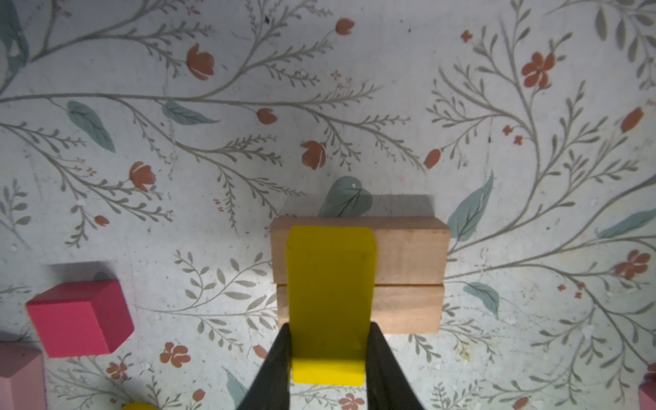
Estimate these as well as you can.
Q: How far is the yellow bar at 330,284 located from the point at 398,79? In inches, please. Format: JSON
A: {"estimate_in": 3.1}
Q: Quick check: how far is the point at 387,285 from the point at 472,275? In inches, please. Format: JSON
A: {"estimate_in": 1.9}
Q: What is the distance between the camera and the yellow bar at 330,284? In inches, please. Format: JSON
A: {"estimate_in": 3.1}
